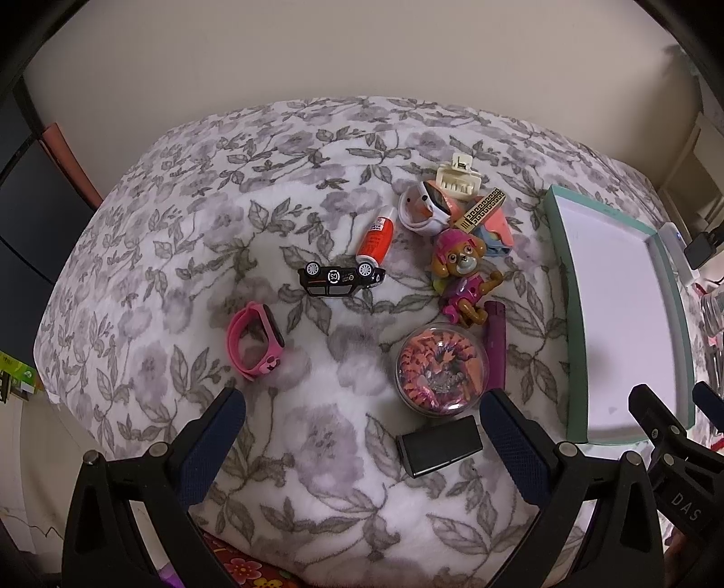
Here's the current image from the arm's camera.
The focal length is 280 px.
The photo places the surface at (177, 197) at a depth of 352mm.
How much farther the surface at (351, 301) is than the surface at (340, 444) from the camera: 51mm.
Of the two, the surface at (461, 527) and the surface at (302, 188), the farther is the surface at (302, 188).
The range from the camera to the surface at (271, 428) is 205mm.
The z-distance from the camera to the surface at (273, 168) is 348mm.
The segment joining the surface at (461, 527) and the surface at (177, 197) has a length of 550mm.
